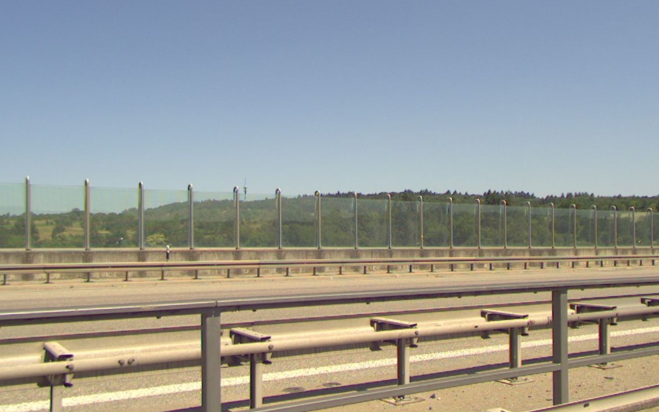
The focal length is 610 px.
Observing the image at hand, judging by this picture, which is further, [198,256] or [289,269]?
[289,269]

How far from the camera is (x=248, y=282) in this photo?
20.4m

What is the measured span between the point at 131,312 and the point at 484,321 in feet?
27.0

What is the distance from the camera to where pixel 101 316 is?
1113 centimetres

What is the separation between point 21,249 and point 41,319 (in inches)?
452

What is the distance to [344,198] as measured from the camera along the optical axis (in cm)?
2824

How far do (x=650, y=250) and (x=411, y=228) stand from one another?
1846 centimetres

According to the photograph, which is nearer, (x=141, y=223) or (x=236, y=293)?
(x=236, y=293)

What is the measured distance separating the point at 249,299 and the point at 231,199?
442 inches

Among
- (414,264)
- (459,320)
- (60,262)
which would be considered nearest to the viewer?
(459,320)

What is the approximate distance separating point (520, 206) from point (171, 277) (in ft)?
70.1

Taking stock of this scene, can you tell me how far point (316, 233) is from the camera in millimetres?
27308

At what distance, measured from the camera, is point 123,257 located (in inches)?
883

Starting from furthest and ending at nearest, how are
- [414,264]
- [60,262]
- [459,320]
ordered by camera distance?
1. [414,264]
2. [60,262]
3. [459,320]

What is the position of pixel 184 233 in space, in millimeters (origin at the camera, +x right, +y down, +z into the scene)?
(-5879, 1051, 24144)

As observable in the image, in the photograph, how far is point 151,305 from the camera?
12.9 meters

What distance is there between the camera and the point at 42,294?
621 inches

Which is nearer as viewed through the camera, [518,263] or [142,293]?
[142,293]

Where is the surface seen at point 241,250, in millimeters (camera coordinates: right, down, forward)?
(-3704, 1781, 25050)

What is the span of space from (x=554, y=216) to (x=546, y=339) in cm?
2976

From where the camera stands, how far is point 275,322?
10.2 meters

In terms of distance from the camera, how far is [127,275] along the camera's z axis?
21852 millimetres

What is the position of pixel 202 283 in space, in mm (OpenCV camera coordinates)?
(-4234, 2478, 19924)
